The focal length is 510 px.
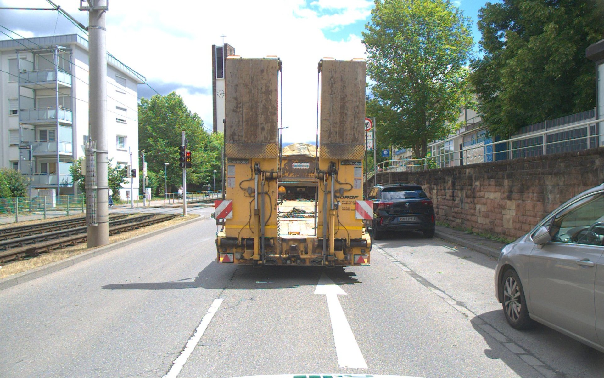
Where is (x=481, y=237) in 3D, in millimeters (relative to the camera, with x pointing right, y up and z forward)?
(4443, -1251, 12910)

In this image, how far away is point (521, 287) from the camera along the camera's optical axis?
18.1 ft

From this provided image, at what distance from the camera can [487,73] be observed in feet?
66.0

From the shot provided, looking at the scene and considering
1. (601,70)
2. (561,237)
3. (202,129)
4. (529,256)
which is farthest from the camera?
(202,129)

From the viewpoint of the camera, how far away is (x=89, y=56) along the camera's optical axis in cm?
1281

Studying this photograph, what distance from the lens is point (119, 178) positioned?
1771 inches

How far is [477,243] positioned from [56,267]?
889 cm

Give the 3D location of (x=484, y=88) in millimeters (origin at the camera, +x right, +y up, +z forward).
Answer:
(6924, 3633, 19842)

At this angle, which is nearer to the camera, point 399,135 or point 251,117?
point 251,117

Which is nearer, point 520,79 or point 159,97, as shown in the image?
point 520,79

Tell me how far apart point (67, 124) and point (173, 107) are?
2119 centimetres

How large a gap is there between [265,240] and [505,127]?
12.5m

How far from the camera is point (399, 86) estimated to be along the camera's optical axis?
84.9 ft

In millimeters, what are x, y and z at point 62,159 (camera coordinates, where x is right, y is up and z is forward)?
(-21556, 2203, 44770)

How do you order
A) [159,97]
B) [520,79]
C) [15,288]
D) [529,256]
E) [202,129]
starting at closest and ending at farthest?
[529,256] < [15,288] < [520,79] < [159,97] < [202,129]

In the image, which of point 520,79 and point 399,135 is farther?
point 399,135

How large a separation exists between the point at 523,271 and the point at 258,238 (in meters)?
4.07

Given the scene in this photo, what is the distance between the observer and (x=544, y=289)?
4870 millimetres

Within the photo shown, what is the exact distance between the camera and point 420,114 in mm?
24091

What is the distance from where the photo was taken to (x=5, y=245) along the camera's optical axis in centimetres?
1401

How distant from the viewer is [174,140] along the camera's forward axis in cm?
6623

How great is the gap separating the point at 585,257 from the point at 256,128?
5.19m

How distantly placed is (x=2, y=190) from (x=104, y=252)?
63.2 feet
